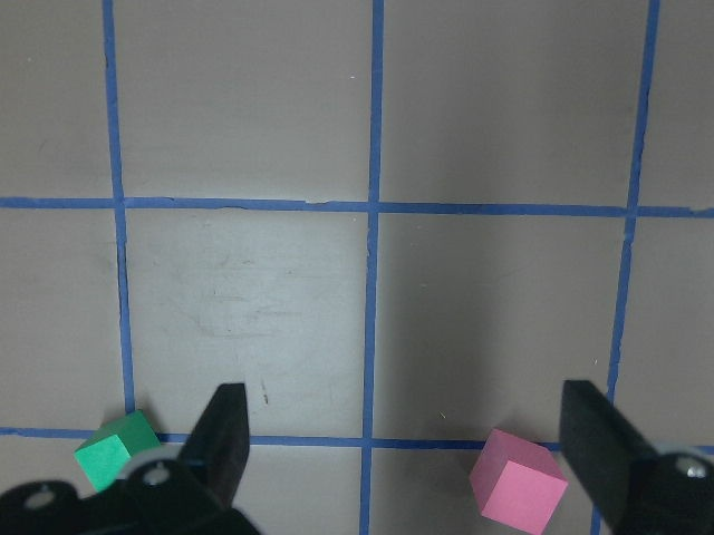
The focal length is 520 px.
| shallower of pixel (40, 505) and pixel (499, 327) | pixel (40, 505) |
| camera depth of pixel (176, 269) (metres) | 0.495 |
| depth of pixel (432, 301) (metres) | 0.498 |
